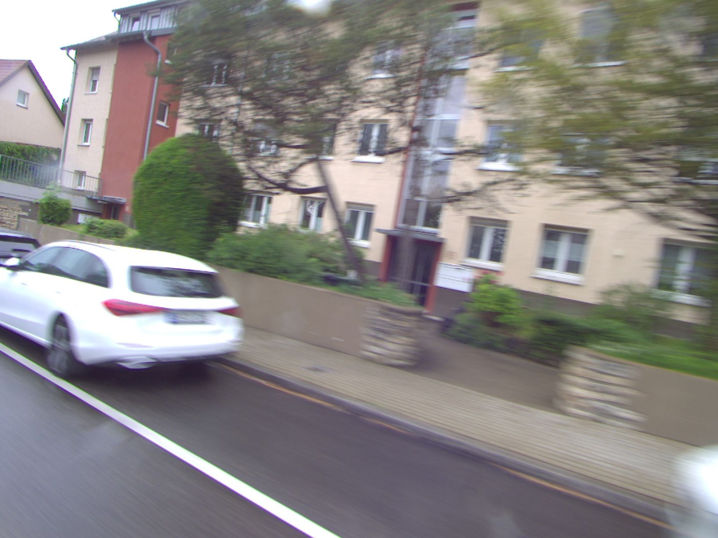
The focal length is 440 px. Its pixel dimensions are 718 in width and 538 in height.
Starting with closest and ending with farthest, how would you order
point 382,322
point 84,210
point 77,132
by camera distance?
point 382,322 < point 84,210 < point 77,132

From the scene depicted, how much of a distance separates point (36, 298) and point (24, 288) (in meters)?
0.53

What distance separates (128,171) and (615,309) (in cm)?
1988

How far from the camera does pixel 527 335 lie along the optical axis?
9.82 meters

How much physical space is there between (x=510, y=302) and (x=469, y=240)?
3.52 m

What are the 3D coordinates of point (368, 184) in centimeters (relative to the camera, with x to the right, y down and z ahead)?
(33, -275, 1509)

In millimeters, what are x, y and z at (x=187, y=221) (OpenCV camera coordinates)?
(-3753, -998, 9999)

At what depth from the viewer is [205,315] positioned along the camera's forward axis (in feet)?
17.2

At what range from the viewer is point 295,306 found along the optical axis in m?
8.03

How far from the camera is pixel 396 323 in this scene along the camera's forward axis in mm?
6772

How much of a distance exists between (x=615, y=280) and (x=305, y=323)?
8.02m

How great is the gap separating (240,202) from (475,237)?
680 cm

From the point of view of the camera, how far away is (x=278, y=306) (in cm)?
832

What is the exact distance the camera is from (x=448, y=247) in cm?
1337

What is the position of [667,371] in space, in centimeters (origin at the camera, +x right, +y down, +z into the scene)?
(344, 110, 471)

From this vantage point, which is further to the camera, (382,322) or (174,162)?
(174,162)

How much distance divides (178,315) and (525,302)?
8.82 meters

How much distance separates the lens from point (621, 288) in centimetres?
1065

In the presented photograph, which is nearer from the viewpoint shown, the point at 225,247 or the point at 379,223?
the point at 225,247

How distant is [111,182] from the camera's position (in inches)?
830

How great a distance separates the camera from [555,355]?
29.3 ft

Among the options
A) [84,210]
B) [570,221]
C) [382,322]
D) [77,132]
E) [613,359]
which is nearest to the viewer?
[613,359]

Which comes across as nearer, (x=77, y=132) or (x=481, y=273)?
(x=481, y=273)
